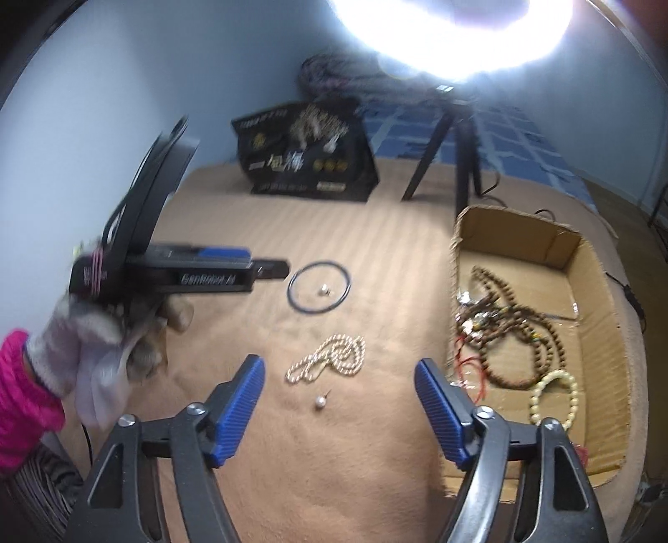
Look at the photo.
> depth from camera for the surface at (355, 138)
31.2 cm or so.
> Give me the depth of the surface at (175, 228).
Estimated at 43.8 cm.
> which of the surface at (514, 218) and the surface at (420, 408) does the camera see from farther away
The surface at (514, 218) is the more distant one.
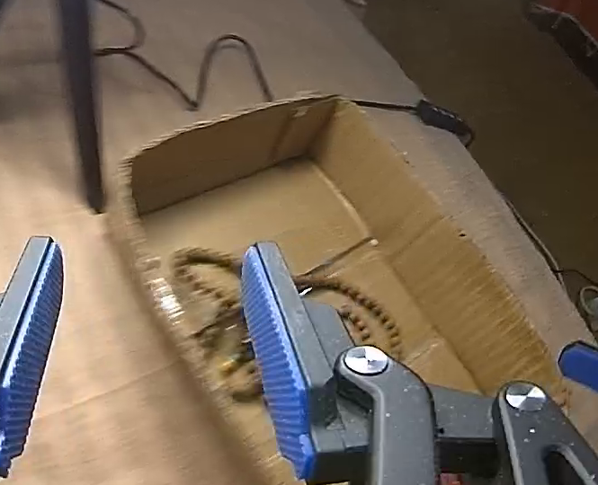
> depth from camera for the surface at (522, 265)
43.7 cm or so.
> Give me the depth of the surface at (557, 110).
Estimated at 126.8 cm.
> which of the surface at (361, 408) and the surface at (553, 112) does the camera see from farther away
The surface at (553, 112) is the more distant one.
